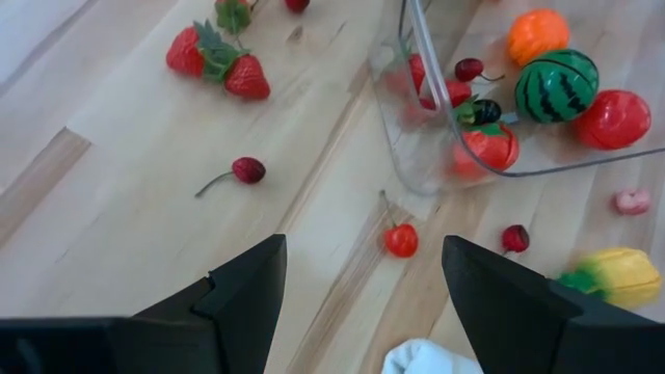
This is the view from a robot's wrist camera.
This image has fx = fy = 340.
[request] In a horizontally flipped print of this photo, which half, left or right, should you tell a friend to check for the cherry @ <470, 68>?
[reply] left
[request] If the green striped melon ball @ <557, 83> slid a bit leftward in the camera's view, would the room between it and the gripper become larger or smaller?
[reply] smaller
[request] From the camera's view, which way would the cherry @ <470, 68> have to be slid to move it away from the gripper, right or left?
[reply] right
